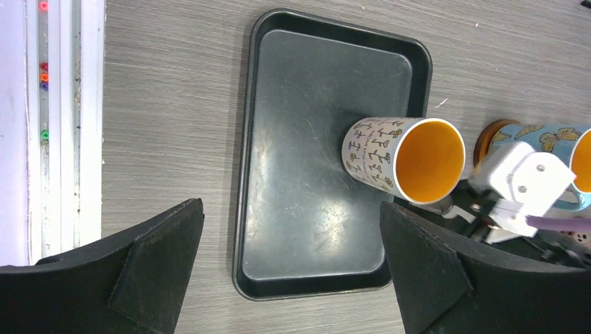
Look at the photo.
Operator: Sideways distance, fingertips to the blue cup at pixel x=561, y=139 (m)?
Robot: 0.333 m right
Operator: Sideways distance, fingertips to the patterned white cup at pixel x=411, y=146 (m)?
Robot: 0.142 m right
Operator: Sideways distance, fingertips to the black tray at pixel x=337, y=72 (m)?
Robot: 0.056 m right
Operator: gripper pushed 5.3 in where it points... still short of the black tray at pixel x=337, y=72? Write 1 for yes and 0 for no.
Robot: 1
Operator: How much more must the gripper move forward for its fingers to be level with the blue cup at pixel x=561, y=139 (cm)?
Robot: Approximately 18.3 cm
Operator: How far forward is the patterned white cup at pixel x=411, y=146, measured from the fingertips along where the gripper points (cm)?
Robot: Approximately 17.0 cm
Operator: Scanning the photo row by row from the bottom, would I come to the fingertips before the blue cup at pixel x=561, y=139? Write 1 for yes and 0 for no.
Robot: 1
